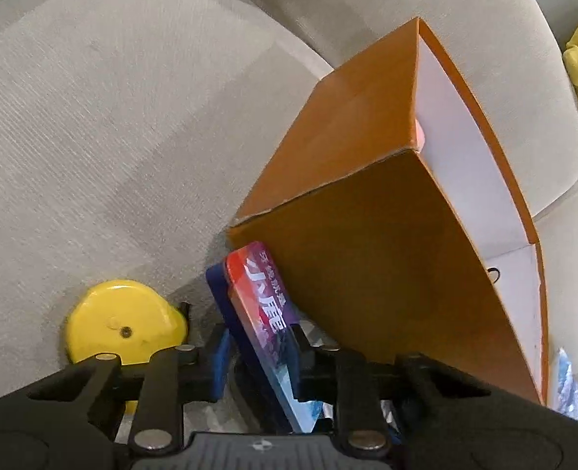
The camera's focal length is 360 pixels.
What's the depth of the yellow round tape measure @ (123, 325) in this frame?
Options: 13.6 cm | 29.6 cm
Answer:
13.6 cm
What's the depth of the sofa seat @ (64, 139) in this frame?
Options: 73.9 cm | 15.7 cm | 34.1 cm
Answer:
15.7 cm
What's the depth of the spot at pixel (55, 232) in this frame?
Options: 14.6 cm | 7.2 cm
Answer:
14.6 cm
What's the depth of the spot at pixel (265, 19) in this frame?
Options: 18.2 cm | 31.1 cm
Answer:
31.1 cm
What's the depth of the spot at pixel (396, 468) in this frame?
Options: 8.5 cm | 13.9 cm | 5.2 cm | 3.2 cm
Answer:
5.2 cm
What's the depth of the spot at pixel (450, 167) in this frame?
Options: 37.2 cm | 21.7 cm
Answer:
37.2 cm
